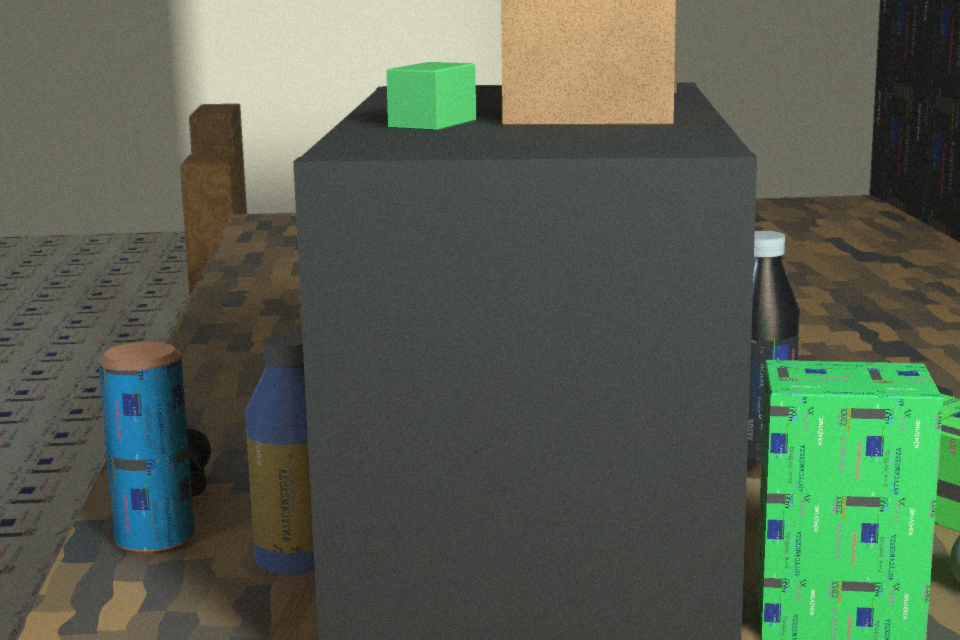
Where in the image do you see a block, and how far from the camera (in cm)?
(431,95), 79.7 cm

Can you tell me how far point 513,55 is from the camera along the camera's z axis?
0.807m

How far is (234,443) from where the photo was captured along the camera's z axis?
115.9 centimetres

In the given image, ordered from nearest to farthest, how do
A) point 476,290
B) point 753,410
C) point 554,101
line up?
point 476,290
point 554,101
point 753,410

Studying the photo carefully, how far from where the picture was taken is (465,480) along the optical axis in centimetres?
74.2

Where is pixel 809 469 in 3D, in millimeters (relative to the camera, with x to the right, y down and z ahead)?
(182, 82, 794)

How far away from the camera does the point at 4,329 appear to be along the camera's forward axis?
415.9 centimetres

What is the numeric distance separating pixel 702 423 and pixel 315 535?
20.9 cm

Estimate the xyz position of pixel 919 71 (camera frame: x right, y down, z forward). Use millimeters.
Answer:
(593, -335, 1943)

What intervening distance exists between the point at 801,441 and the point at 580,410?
14.2 centimetres

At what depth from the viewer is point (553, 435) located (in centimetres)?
73.3

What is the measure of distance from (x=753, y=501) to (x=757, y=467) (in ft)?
0.149

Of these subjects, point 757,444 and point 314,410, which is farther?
point 757,444

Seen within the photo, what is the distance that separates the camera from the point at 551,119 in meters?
0.814

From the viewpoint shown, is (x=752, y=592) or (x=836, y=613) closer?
(x=836, y=613)

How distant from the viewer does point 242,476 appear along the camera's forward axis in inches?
42.86

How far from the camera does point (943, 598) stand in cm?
87.3

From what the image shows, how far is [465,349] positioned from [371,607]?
152mm

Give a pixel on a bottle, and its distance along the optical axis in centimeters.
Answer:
(280, 461), 90.1 centimeters
